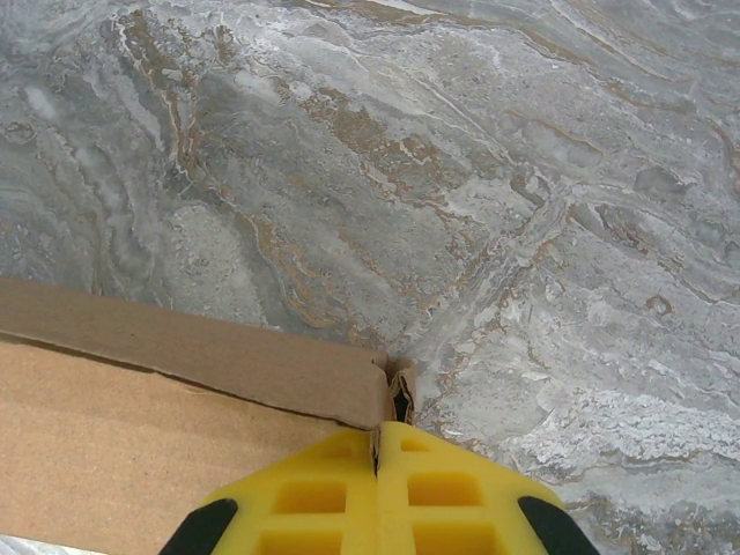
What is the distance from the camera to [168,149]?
0.307 metres

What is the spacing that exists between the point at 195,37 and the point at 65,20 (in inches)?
4.02

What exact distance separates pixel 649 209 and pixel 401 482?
0.920 feet

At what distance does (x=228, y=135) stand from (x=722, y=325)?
0.332m

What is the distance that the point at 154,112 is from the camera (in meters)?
0.313

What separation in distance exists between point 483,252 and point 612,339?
0.299 ft

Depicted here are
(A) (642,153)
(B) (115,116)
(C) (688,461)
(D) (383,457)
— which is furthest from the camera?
(B) (115,116)

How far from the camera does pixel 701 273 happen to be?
0.889 feet

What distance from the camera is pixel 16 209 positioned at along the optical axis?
305 mm

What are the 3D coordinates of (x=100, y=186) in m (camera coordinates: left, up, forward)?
(0.185, 0.062, 0.304)

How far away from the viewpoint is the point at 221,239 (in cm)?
29.2

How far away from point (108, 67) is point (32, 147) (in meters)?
0.077

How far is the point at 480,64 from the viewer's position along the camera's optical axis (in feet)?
1.002

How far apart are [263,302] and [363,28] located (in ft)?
0.668

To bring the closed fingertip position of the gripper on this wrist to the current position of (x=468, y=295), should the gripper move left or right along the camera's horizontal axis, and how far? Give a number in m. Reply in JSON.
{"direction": "right", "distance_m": 0.058}

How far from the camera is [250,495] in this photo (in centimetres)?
6.5

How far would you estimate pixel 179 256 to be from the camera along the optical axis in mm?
292

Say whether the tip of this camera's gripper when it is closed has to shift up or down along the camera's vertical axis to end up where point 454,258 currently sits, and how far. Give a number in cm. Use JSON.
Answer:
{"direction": "up", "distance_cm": 4.8}

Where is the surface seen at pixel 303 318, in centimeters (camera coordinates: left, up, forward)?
(4.2, -2.5, 28.0)

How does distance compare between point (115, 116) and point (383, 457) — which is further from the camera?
point (115, 116)

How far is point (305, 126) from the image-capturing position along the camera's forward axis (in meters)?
0.304

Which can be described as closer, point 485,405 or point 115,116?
point 485,405

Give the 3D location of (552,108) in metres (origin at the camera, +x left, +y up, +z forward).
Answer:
(-0.119, 0.112, 0.296)

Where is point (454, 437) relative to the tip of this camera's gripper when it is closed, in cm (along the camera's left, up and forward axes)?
(-4.7, -5.7, 16.8)

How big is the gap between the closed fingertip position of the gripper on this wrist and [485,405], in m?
0.187

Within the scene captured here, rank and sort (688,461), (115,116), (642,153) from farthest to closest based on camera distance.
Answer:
(115,116)
(642,153)
(688,461)

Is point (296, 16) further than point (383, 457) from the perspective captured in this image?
Yes
